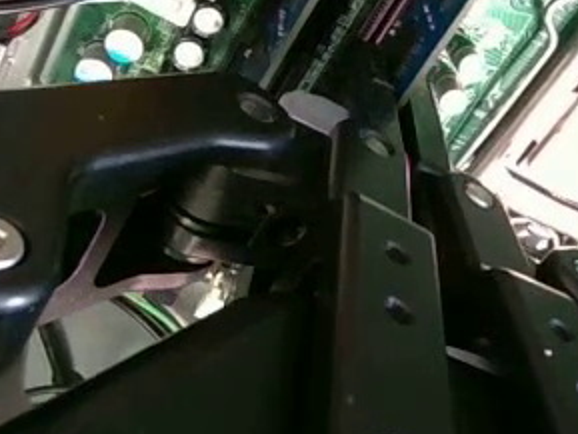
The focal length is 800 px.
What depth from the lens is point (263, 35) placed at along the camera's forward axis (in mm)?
157

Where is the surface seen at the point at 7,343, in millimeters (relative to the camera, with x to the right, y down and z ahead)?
(-26, 11, 74)

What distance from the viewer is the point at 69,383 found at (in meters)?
0.249

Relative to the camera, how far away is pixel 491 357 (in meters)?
0.098

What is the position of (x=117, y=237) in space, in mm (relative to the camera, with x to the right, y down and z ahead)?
(-22, 2, 103)

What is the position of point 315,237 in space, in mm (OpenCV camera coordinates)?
(4, 3, 108)

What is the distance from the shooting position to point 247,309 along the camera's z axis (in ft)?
0.293

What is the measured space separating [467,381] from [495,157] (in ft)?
0.317

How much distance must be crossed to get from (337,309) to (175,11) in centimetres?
7.7

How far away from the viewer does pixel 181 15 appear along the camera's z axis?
14.1 centimetres

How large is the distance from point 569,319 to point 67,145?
64 millimetres

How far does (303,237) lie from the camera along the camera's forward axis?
0.113m

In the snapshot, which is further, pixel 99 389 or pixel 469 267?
pixel 469 267

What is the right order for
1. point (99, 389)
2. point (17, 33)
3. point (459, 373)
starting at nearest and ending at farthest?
point (99, 389)
point (459, 373)
point (17, 33)

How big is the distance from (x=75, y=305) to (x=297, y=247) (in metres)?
0.031

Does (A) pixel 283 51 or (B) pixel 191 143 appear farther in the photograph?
(A) pixel 283 51

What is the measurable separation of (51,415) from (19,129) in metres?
0.035

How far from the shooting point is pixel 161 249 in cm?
11.3

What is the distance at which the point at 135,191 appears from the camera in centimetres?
10.0

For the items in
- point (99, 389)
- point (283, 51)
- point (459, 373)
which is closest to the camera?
point (99, 389)

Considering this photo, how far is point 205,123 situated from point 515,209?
0.106 m

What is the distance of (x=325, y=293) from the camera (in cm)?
9.0

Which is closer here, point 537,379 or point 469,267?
point 537,379
